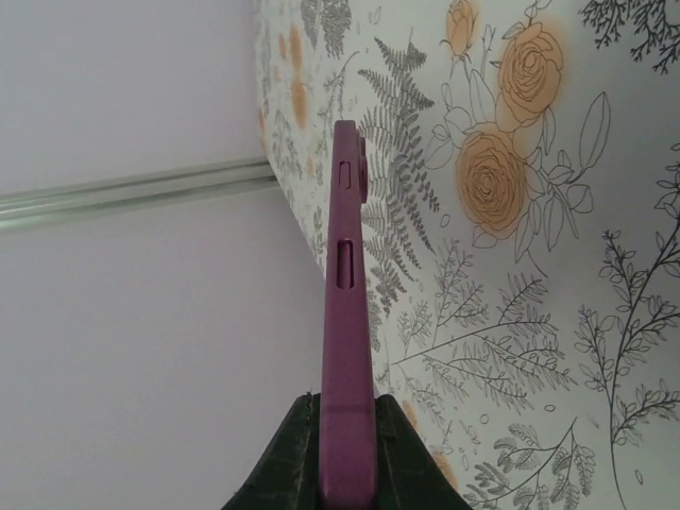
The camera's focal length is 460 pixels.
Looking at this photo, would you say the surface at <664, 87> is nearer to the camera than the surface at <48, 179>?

yes

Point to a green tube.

I'd need a view that shows the green tube, and this one doesn't.

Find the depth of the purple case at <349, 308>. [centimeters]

9.1 cm

